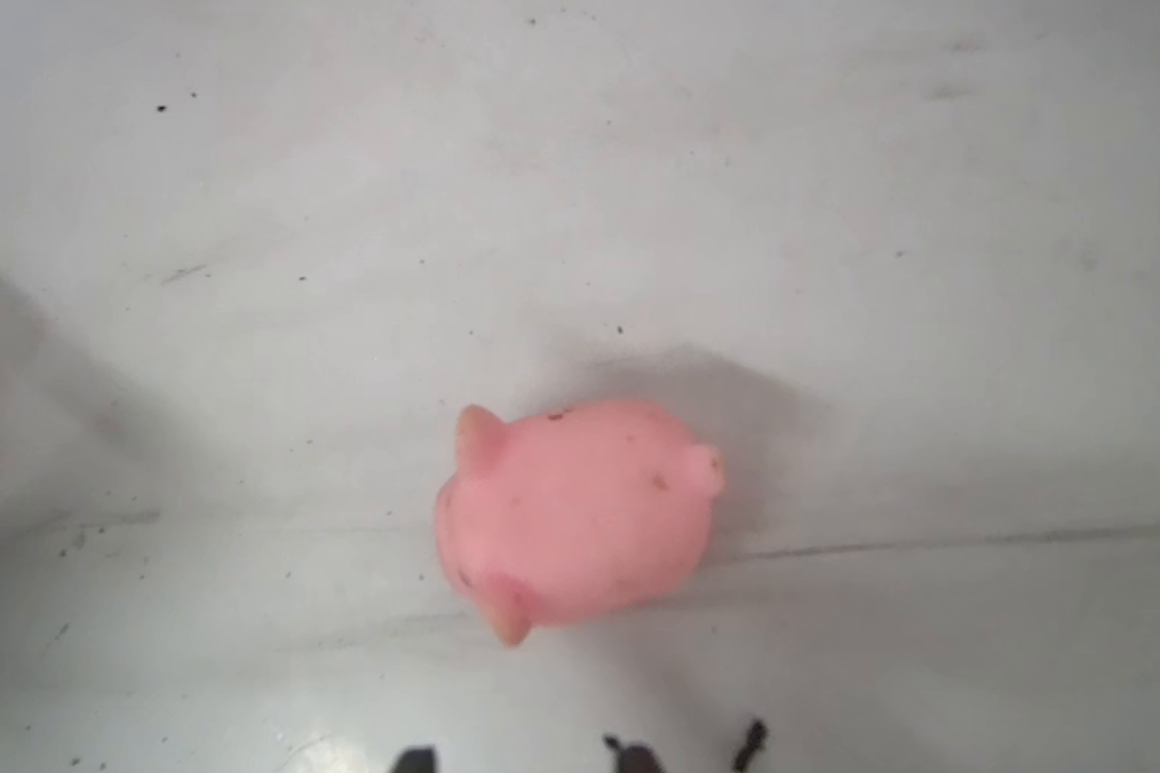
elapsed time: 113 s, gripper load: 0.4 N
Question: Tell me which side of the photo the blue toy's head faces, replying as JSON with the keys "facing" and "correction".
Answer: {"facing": "left", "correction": "The toy is pink, not blue."}

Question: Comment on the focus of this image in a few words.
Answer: Soft and slightly blurry.

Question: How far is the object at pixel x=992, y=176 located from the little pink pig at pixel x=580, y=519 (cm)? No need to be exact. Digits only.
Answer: 8

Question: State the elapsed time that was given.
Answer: The elapsed time is 113 s.

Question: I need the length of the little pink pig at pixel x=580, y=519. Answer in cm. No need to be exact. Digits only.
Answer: 4

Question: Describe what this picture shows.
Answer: A small pink toy pig with a few dark marks sits on a pale, speckled surface, seen from above.

